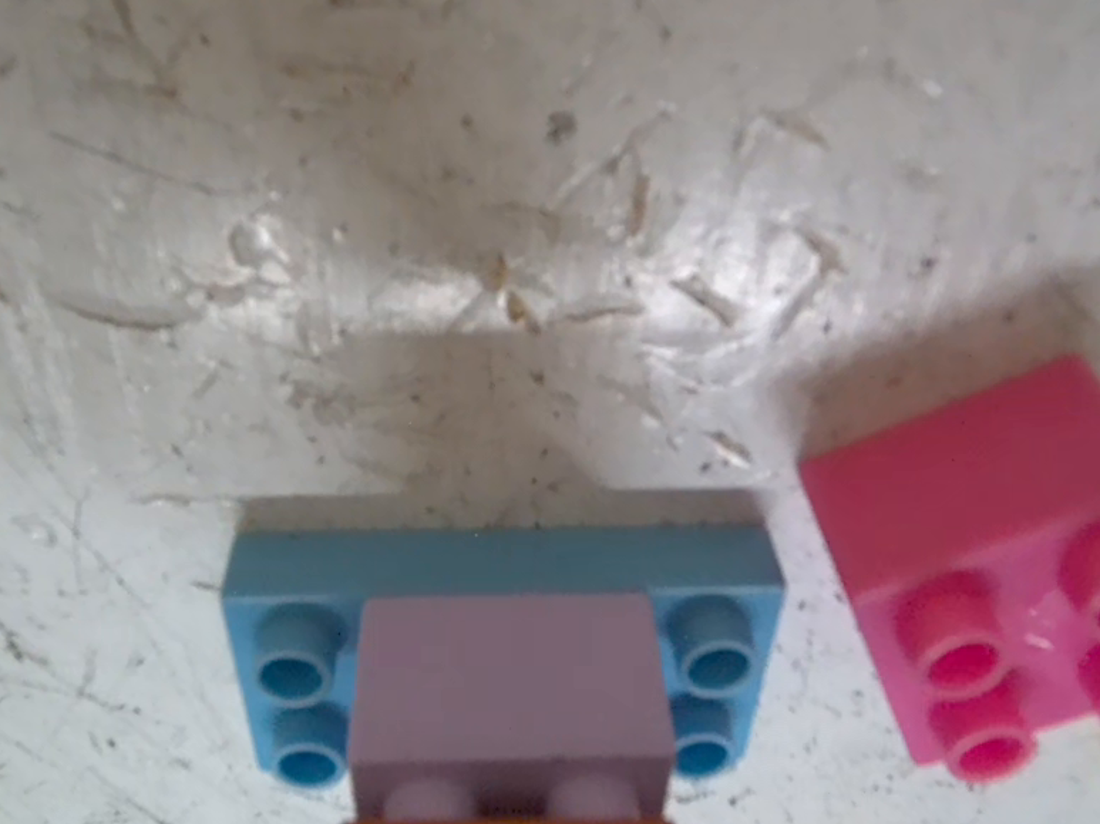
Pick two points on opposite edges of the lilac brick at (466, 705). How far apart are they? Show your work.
Real size ≈ 3.1 cm
Edges: (351, 706), (669, 704)
Size in the image = √((669 − 351)² + (706 − 704)²) = 318 px
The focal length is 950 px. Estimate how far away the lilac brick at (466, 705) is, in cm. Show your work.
Depth = focal length × real size ÷ size in the image = 950 × 3.1 ÷ 318 = 9.3 cm
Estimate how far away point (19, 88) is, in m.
0.080
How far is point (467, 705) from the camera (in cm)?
9.2
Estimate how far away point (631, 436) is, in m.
0.104
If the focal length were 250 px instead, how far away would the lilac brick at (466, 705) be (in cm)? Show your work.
Depth = focal length × real size ÷ size in the image = 250 × 3.1 ÷ 318 = 2.4 cm
